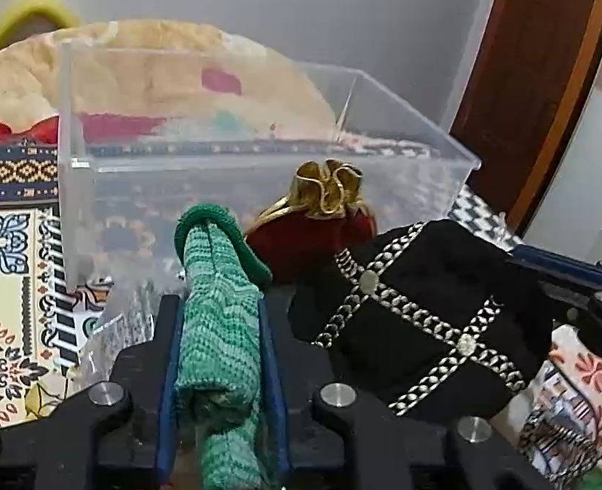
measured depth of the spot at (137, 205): 188 mm
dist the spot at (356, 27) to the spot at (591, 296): 1978 mm
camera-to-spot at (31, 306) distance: 188 mm
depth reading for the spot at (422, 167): 257 mm
